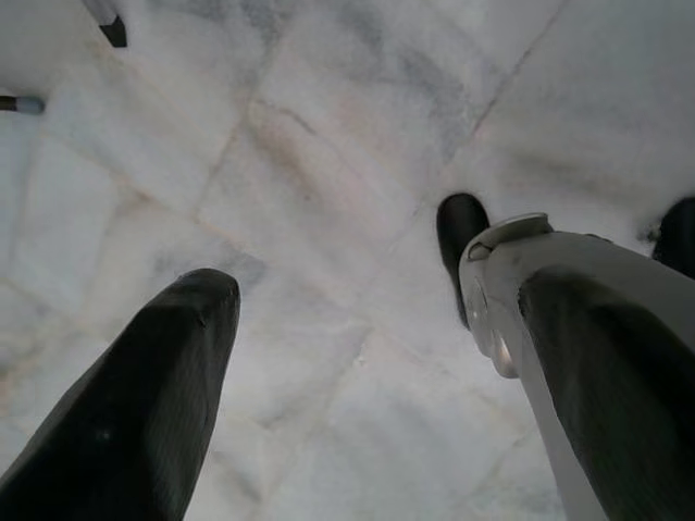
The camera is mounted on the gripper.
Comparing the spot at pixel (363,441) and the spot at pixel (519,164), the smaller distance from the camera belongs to the spot at pixel (519,164).
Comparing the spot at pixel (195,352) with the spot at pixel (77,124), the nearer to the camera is the spot at pixel (195,352).
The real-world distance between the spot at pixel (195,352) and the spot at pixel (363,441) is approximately 26.5in.
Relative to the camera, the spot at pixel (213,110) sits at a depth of 24.3in.
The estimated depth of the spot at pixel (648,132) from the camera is 21.6in.
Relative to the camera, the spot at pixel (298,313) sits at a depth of 26.0in.
